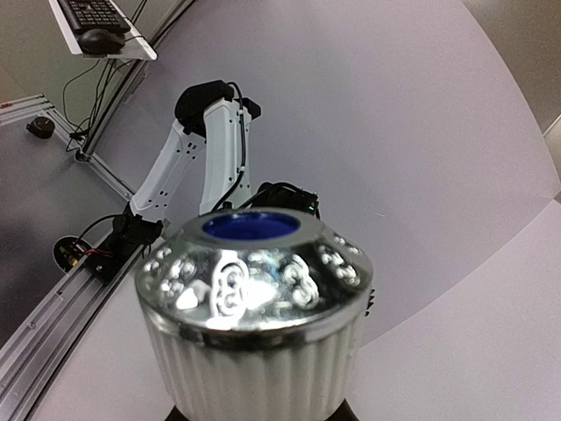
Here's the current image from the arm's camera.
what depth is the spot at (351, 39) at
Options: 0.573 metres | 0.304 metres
0.573 metres
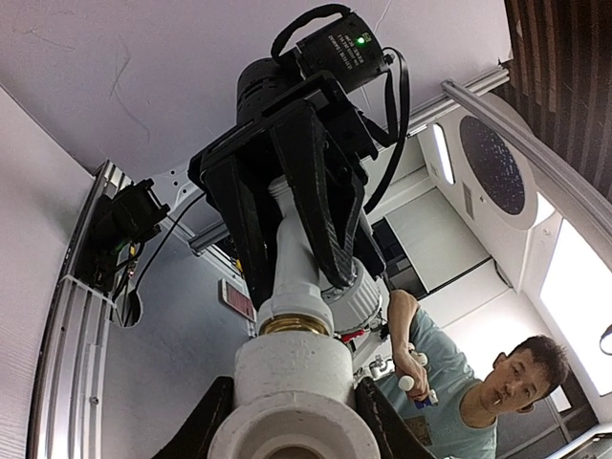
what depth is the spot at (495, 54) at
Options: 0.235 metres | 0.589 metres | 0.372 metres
0.589 metres
